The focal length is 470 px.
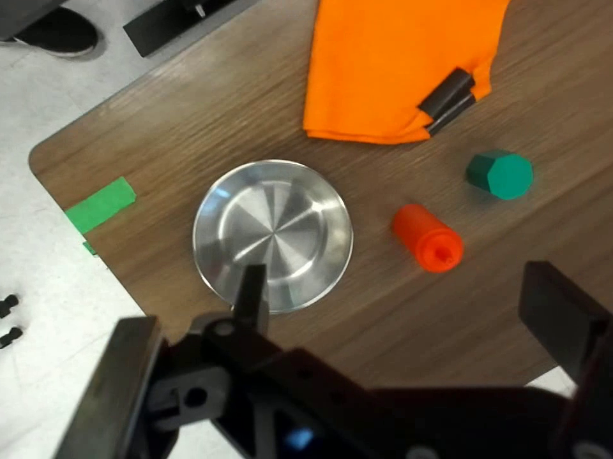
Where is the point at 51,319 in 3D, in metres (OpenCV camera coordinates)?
(-0.618, 0.219, 1.147)

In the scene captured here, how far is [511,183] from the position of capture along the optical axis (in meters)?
0.387

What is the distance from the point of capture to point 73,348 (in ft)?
3.841

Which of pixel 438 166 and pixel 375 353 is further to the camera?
pixel 375 353

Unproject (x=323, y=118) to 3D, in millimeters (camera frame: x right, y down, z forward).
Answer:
(14, -91, 384)

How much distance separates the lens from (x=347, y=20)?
372 millimetres

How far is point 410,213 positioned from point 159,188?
219 mm

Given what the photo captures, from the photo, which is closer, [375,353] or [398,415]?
[398,415]

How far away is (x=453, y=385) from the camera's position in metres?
0.481

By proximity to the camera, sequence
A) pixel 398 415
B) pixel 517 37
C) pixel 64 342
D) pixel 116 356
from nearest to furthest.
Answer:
pixel 398 415
pixel 116 356
pixel 517 37
pixel 64 342

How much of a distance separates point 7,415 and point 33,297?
1.111ft

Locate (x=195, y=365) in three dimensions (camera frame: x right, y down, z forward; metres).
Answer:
(-0.026, 0.032, 0.112)

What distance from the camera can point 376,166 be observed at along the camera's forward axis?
0.416m

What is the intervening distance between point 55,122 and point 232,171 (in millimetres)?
808

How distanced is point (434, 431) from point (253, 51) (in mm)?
360

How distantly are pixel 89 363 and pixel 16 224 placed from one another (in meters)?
0.383

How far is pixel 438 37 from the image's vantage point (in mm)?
379

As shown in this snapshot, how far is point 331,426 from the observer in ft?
0.254

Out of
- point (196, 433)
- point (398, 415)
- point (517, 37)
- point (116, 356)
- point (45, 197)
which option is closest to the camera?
point (398, 415)

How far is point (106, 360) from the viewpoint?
0.332 feet

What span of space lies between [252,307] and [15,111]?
1.096 metres

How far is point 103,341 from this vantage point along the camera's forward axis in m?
1.172
